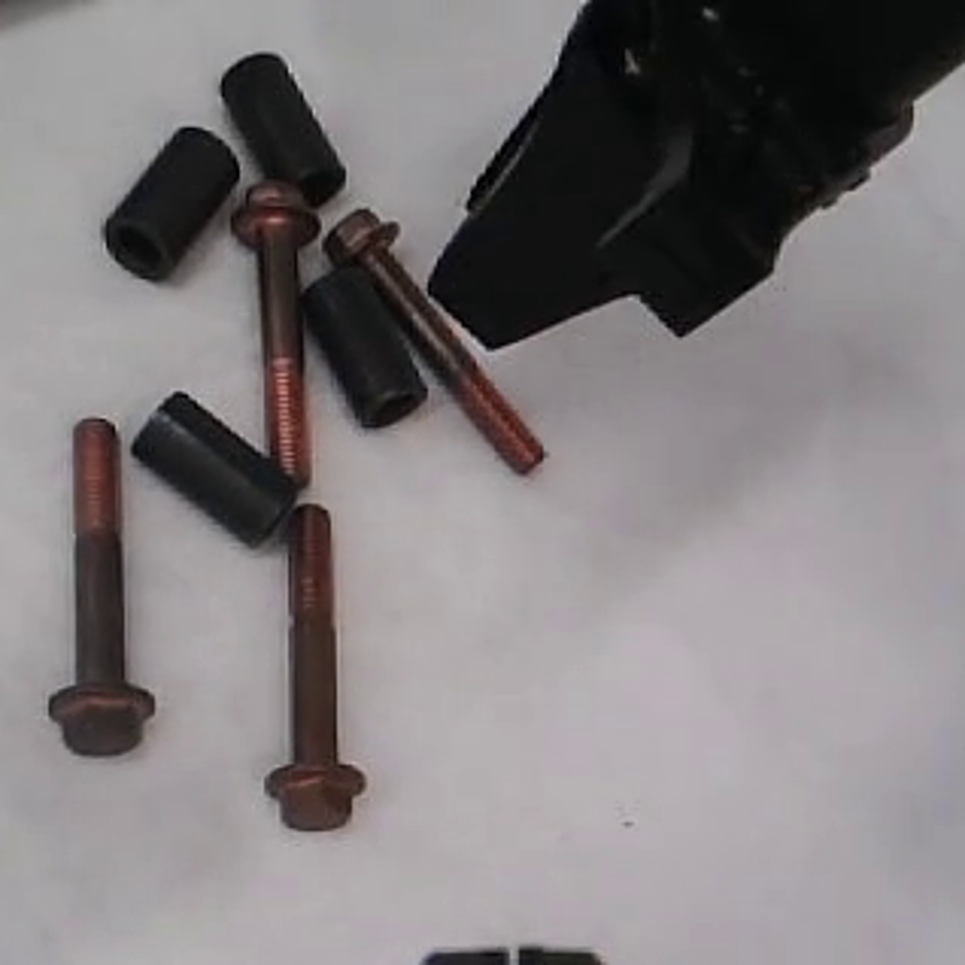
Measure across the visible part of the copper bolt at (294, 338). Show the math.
Real size ≈ 5.7 cm
Edges: (269, 185), (309, 430)
Apparent size = √((309 − 269)² + (430 − 185)²) = 248 px
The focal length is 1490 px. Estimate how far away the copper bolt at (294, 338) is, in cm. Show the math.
Distance from the camera = focal length × real size ÷ apparent size = 1490 × 5.7 ÷ 248 = 34.2 cm
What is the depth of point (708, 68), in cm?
24.0
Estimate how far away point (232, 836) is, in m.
0.30
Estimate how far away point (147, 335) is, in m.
0.33
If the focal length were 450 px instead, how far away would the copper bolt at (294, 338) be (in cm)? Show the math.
Distance from the camera = focal length × real size ÷ apparent size = 450 × 5.7 ÷ 248 = 10.3 cm
